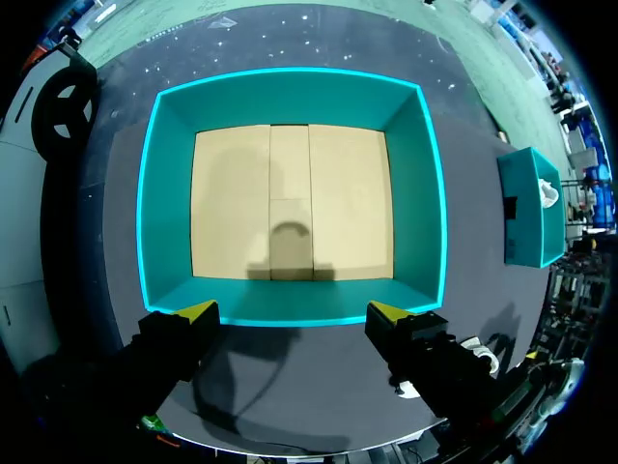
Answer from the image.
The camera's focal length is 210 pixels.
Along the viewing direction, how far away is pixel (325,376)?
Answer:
0.336 m
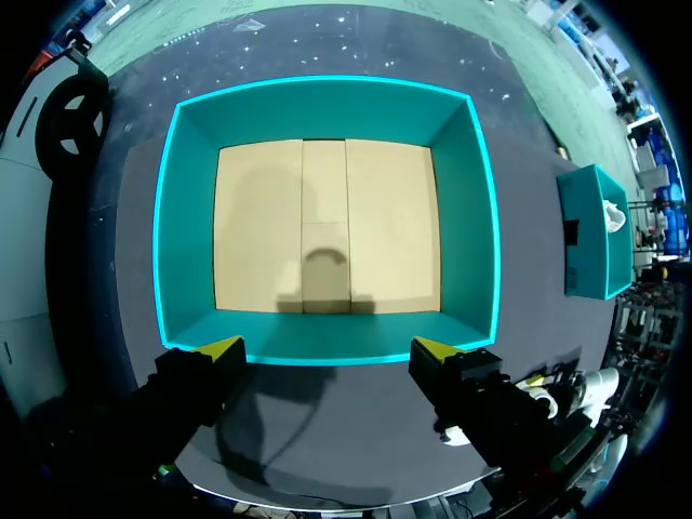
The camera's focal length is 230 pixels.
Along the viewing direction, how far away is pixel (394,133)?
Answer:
0.301 m
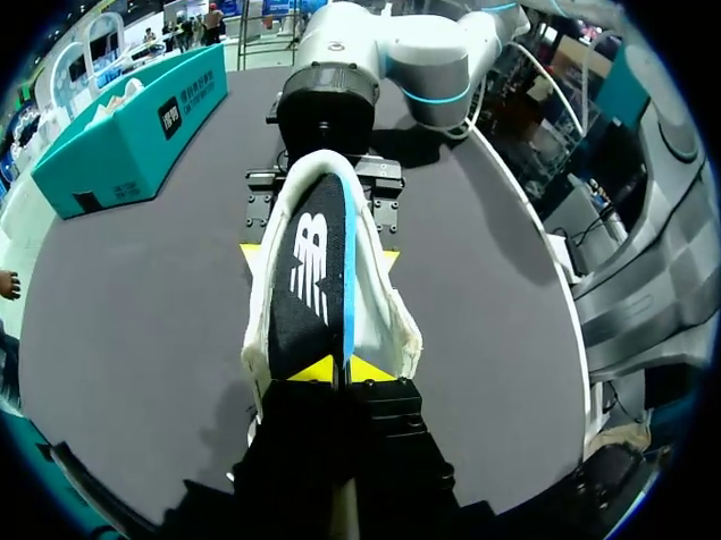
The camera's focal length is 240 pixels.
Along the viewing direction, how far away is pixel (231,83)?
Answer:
0.431 m
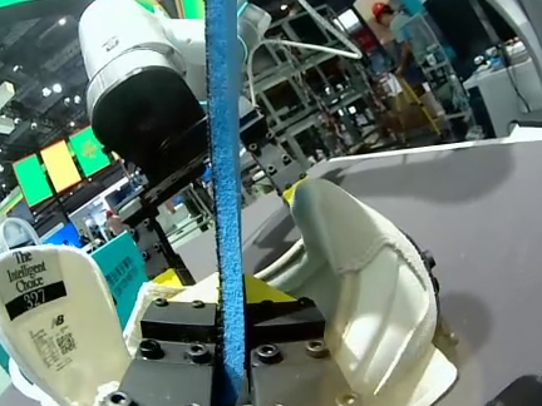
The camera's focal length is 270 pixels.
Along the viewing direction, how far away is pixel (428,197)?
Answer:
0.284 m
